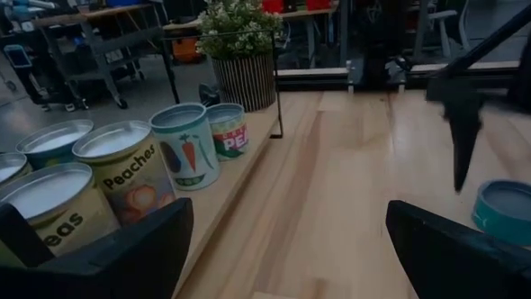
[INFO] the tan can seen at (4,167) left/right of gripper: left
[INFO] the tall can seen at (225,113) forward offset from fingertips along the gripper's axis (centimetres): 30
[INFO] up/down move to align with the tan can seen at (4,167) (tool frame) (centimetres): down: 3
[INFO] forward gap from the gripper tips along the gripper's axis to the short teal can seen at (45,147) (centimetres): 15
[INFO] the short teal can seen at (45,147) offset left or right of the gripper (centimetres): left: 21
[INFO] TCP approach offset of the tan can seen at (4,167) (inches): 5
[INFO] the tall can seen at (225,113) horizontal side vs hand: left
